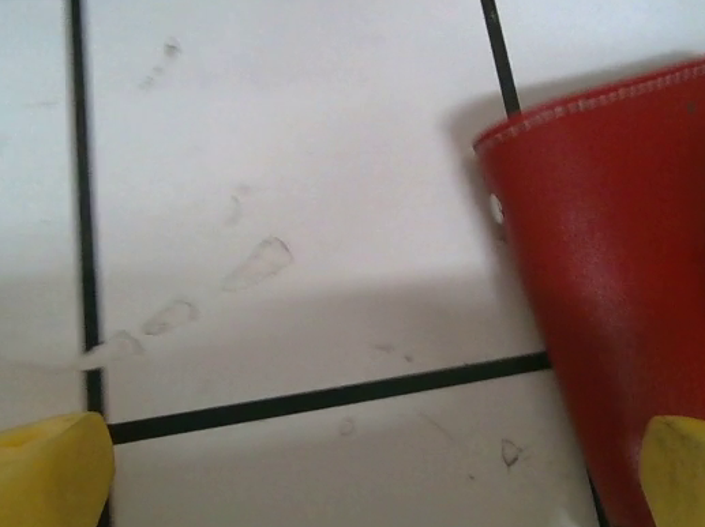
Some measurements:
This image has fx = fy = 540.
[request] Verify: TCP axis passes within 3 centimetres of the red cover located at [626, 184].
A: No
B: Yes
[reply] A
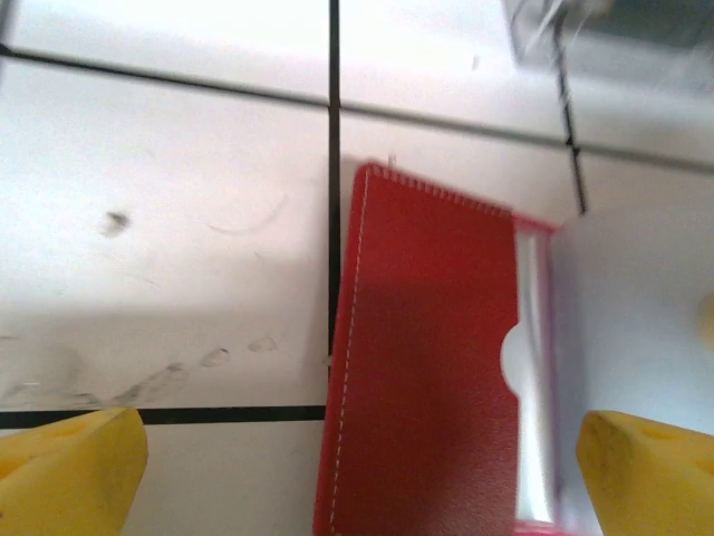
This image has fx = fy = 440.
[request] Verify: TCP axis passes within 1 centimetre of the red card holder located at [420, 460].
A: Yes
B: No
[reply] B
